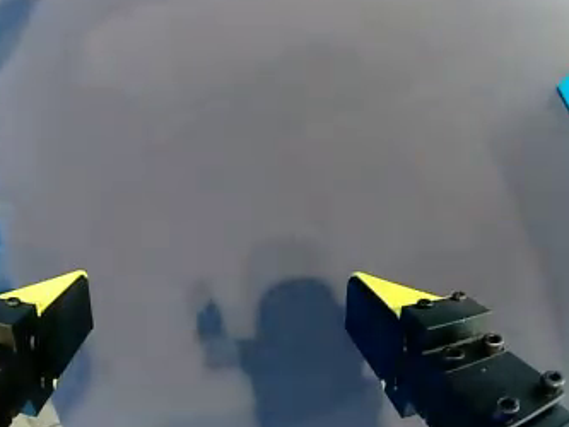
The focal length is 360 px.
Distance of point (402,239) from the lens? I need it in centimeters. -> 30.3 cm
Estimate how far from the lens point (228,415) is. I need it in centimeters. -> 28.3 cm
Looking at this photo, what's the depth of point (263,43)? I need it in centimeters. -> 32.8 cm
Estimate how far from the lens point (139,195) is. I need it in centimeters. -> 30.9 cm
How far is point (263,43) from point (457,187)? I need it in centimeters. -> 23.4 cm
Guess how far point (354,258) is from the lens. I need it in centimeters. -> 30.1 cm
